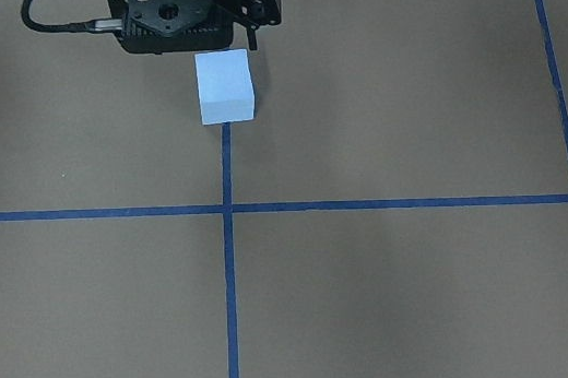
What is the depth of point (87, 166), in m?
0.844
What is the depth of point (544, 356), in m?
0.783
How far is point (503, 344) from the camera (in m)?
0.788
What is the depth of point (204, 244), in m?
0.816
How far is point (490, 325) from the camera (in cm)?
79.6
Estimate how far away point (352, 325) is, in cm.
78.5
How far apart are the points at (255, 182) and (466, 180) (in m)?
0.242
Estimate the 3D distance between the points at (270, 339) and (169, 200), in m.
0.187
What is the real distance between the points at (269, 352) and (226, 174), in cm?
19.9
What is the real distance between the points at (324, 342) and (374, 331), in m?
0.053
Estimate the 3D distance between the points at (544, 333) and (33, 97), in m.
0.624
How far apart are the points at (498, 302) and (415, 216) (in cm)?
12.5
